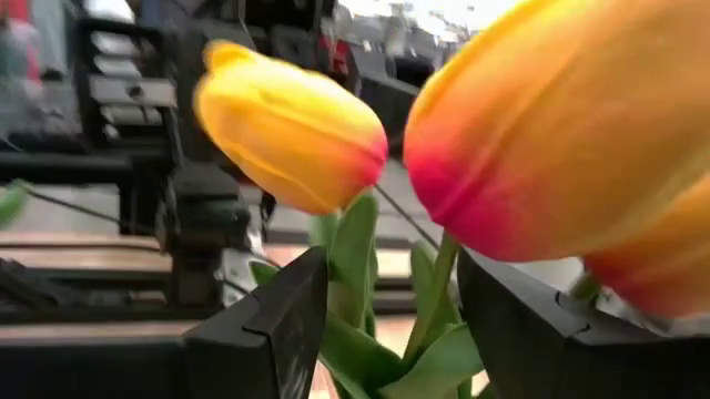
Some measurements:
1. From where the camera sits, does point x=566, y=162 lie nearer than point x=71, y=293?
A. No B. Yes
B
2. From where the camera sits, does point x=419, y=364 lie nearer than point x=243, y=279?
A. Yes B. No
A
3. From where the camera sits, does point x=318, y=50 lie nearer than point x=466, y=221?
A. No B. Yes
A
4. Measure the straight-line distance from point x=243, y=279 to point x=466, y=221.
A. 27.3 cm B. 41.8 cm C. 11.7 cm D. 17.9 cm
B
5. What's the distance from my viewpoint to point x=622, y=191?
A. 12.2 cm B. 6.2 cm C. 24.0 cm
B
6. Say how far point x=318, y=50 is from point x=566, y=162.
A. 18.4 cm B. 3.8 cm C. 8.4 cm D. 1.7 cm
A
